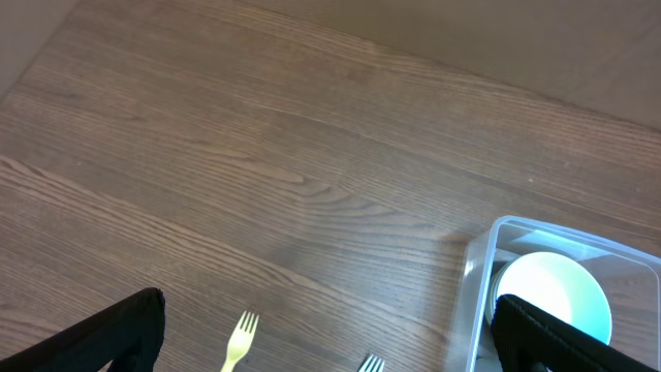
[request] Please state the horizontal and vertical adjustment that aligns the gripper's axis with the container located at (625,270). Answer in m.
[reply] It's 0.321 m right and 0.169 m down in the gripper's frame.
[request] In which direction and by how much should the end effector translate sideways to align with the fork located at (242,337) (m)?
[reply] 0.107 m left, approximately.
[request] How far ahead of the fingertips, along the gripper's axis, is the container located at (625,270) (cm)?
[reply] Looks like 21.6 cm.
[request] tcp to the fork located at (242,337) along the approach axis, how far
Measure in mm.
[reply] 207 mm more.
